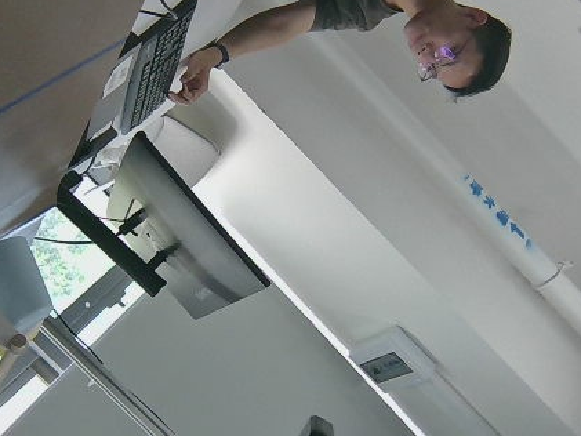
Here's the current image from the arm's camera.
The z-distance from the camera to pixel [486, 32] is 5.2 feet.
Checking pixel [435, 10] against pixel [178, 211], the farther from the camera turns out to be pixel [435, 10].
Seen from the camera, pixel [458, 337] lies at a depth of 8.3 feet.
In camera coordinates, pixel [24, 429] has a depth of 7.3 feet.
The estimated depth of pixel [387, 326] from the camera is 8.9 feet.
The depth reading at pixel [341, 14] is 5.7 feet.
